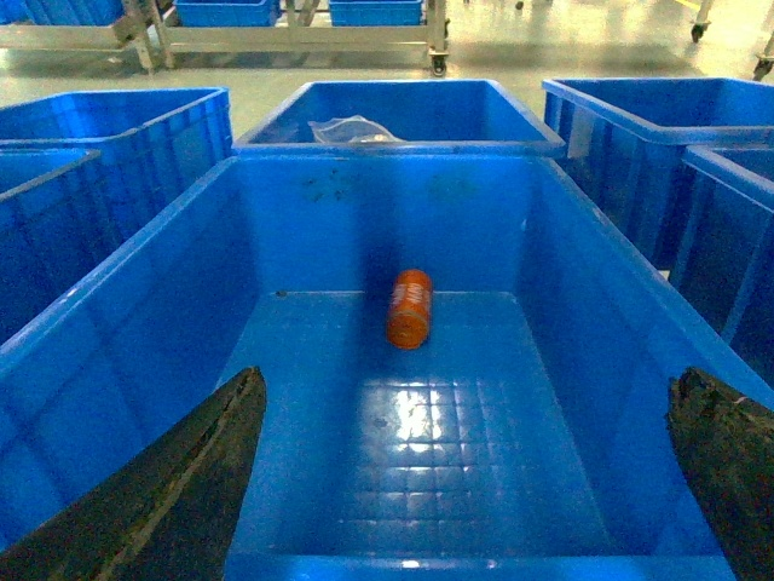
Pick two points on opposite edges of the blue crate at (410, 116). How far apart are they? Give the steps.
Physical size ≈ 34.7 cm
Endpoints: (269, 115), (537, 118)
Size in the image = √((537 - 269)² + (118 - 115)²) = 268 px
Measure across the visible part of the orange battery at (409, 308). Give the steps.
Physical size ≈ 4.1 cm
Endpoints: (389, 307), (430, 310)
Size in the image = √((430 - 389)² + (310 - 307)²) = 41 px
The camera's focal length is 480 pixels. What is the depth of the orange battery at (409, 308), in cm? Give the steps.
Distance = focal length · physical size / size in the image = 480 · 4.1 / 41 = 48.0 cm
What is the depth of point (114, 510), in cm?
6.3
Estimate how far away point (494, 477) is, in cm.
35.4
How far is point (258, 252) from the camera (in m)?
0.53
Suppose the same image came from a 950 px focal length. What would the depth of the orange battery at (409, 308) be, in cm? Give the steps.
Distance = focal length · physical size / size in the image = 950 · 4.1 / 41 = 95.0 cm
